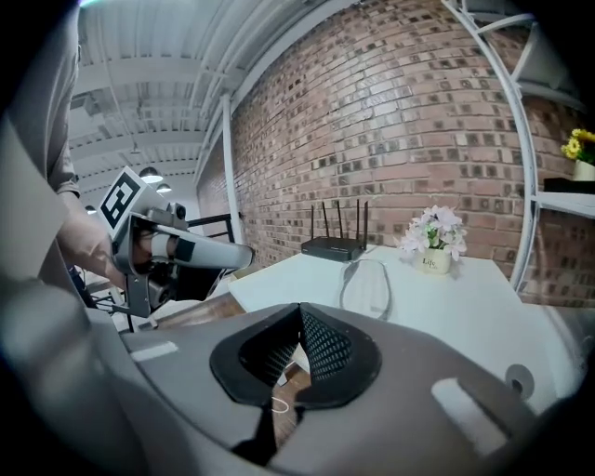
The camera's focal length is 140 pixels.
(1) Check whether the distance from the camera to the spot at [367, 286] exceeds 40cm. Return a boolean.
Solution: false
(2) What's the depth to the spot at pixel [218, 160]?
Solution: 219.3cm
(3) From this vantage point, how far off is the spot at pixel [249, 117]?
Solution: 126.5cm
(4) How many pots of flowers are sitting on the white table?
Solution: There is one pot of flowers on the white table.
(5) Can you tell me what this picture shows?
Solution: A fisheye view over a gripper shows a white table with a black router, a pot of pale flowers and a pale translucent item in front of a brick wall, with a person holding a device with a black-and-white marker on the left.
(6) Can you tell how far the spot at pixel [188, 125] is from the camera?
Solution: 215.6cm
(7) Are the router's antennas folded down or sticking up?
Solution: Sticking up
